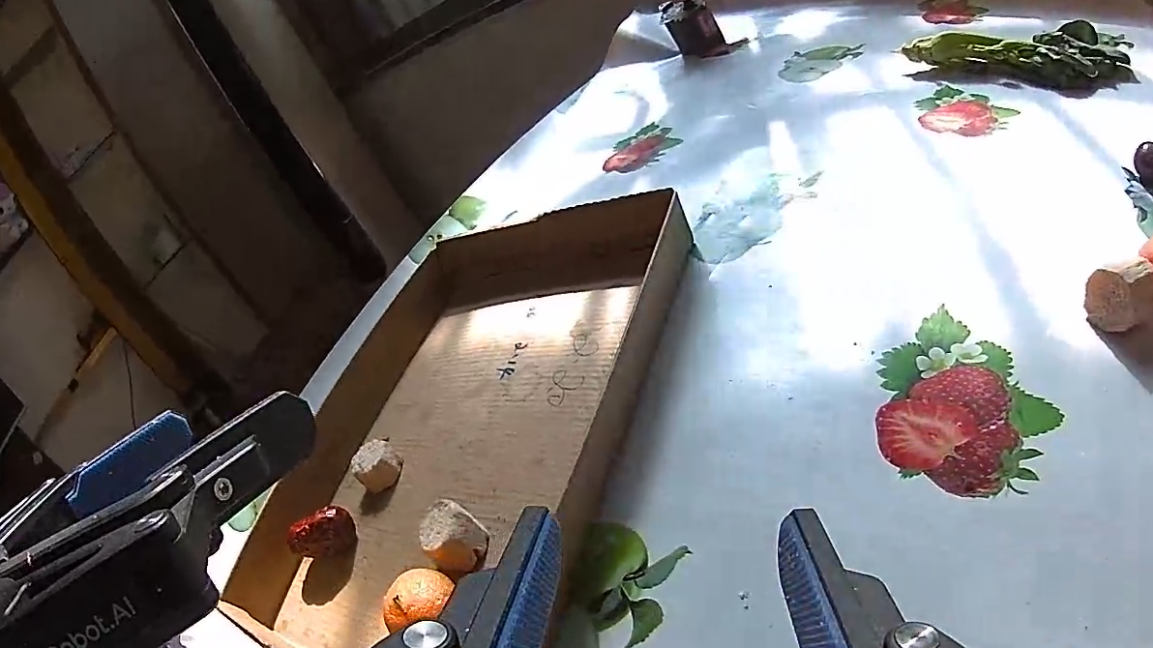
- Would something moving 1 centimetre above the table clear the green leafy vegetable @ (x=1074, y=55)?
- No.
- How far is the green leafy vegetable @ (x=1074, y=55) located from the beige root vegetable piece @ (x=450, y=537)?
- Straight-line distance, the green leafy vegetable @ (x=1074, y=55) to the beige root vegetable piece @ (x=450, y=537): 49.9 centimetres.
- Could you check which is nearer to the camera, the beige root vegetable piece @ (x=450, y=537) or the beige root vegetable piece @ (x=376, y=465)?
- In the depth comparison of the beige root vegetable piece @ (x=450, y=537) and the beige root vegetable piece @ (x=376, y=465), the closer one is the beige root vegetable piece @ (x=450, y=537).
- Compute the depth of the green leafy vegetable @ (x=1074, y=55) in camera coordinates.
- The green leafy vegetable @ (x=1074, y=55) appears at a camera distance of 31.4 centimetres.
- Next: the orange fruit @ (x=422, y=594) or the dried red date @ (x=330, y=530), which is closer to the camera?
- Of the orange fruit @ (x=422, y=594) and the dried red date @ (x=330, y=530), the camera is closer to the orange fruit.
